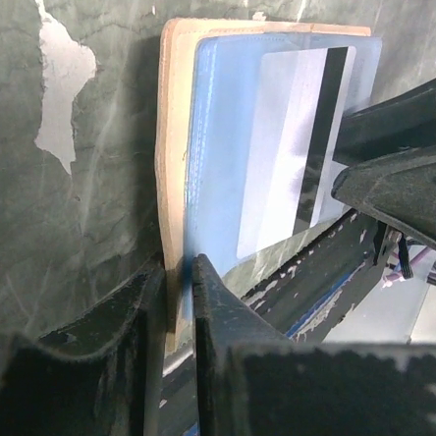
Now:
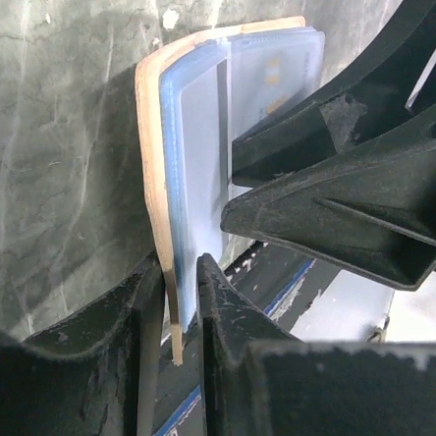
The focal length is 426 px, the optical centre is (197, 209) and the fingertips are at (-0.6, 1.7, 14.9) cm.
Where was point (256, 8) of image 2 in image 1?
[335, 15]
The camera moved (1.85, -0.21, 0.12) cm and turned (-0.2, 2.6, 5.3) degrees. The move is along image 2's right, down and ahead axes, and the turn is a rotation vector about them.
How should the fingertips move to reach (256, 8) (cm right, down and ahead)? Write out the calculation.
Match in image 1: (335, 15)
Lens distortion: small
Corrected for the turn = (335, 15) rotated by (0.2, -2.6, -5.3) degrees = (296, 5)
Shift in x = 296 - 256 = 40 px
Pixels from centre = 296 - 197 = 99 px
Depth = (focal length * move right - pixels from centre * move ahead) / shift = (426 * 1.85 - 99 * 0.12) / 40 = (788.1 - 11.88) / 40 = 776.22 / 40 = 19.4 cm
Right of the camera = (x - centre x) * depth / focal length = (256 - 197) * 19.4 / 426 = 2.7 cm
Down from the camera = (y - centre y) * depth / focal length = (8 - 209) * 19.4 / 426 = -9.2 cm
Offset = (right, down, depth) - fingertips = (2.7, -9.2, 19.4) - (-0.6, 1.7, 14.9) = (3.3, -10.9, 4.5) cm
Between the fingers? no
